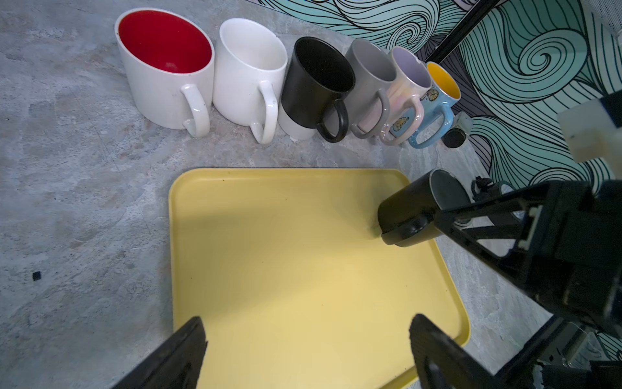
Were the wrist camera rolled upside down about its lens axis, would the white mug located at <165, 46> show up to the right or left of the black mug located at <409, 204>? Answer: right
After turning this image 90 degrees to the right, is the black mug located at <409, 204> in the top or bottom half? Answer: bottom
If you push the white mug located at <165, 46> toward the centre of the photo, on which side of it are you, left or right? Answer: left
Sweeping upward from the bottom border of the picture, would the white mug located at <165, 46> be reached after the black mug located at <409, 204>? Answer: yes
